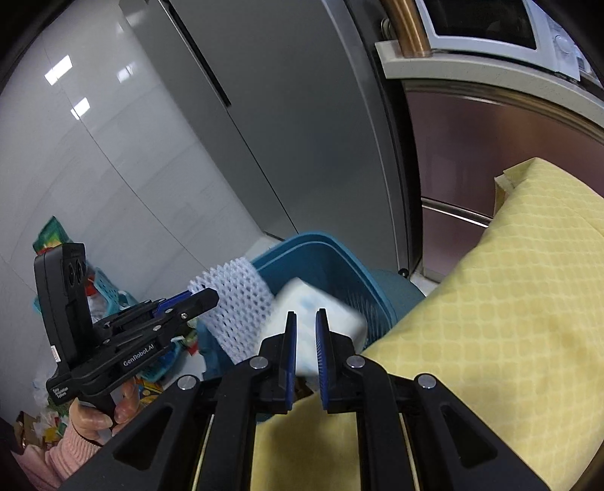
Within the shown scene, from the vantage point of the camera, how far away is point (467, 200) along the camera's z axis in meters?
0.454

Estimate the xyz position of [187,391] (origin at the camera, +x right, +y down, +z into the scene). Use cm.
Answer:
(-3.8, 4.3, 6.1)

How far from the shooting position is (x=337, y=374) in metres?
0.075

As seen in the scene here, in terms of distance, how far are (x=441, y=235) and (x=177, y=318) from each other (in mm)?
688

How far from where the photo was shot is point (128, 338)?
12.0 cm

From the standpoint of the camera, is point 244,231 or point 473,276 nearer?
point 473,276

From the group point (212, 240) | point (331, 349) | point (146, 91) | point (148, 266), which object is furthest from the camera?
point (212, 240)

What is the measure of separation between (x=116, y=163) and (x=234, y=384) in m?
1.177

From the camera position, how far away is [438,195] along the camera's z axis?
51.2 centimetres

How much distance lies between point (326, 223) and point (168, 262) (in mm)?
876

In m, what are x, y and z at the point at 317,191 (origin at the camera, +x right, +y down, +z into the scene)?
(0.044, -0.221, 0.711)

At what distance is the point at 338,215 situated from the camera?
2.442 ft

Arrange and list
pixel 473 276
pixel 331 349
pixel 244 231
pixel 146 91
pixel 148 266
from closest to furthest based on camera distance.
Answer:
pixel 331 349 → pixel 473 276 → pixel 146 91 → pixel 148 266 → pixel 244 231

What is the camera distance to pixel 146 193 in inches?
35.39

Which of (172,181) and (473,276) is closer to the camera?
(473,276)

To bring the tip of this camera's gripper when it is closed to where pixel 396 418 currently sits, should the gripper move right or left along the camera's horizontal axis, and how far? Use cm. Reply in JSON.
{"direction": "right", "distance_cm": 2.5}

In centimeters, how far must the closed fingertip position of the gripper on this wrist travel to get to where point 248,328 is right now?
11.1

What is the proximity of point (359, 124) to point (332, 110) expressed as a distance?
6.7cm

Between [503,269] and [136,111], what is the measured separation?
1276 millimetres

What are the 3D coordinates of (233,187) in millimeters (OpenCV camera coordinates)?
(-381, -398, 1170)

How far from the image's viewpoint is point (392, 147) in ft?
1.517

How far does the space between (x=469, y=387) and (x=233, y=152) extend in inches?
39.27

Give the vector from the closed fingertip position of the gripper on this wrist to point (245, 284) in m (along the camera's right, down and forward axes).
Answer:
(-0.059, -0.013, 0.099)

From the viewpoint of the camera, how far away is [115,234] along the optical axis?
84.7cm

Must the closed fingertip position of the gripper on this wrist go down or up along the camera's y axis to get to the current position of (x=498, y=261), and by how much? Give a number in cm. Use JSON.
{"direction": "up", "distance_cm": 3.7}

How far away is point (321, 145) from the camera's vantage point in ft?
1.745

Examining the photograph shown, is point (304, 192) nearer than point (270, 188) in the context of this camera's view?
Yes
